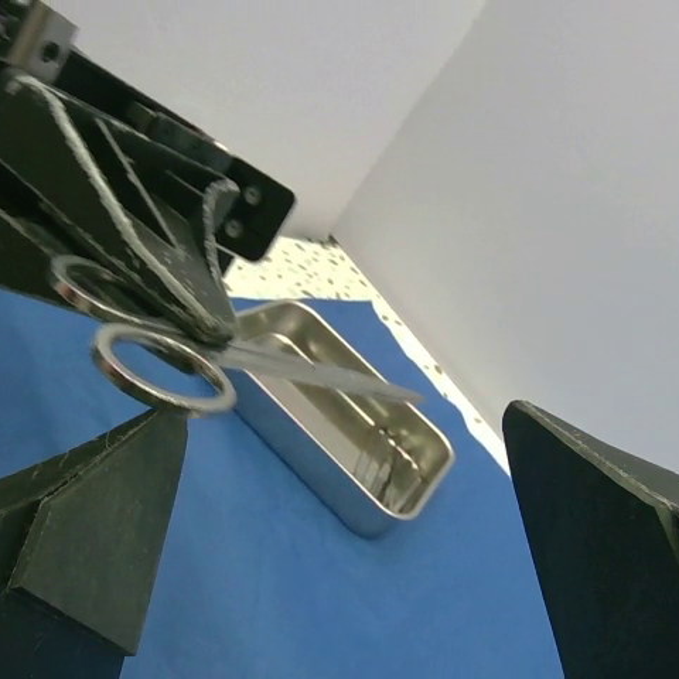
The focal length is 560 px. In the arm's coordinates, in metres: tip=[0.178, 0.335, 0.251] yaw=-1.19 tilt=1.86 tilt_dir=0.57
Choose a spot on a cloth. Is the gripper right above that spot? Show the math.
Cloth: at (270, 593)
Spot straight below the gripper: below the image
Gap right in the image ≈ 0.079 m
Gap up in the image ≈ 0.114 m
Image right, in the arm's axes = (cos(yaw), sin(yaw)) = (cos(-1.19), sin(-1.19)) = (0.372, -0.928)
Image up, in the arm's axes = (-sin(yaw), cos(yaw)) = (0.928, 0.372)
Move = gap right * image right + gap up * image up = 0.079 * (0.372, -0.928) + 0.114 * (0.928, 0.372) = (0.135, -0.031) m
New position = tip + move = (0.178, 0.335) + (0.135, -0.031) = (0.313, 0.304) m
Distance to move = sqrt(0.135^2 + (-0.031)^2) = 0.139 m
Lined up (within 0.02 m)? 0.139 >= 0.02, so no
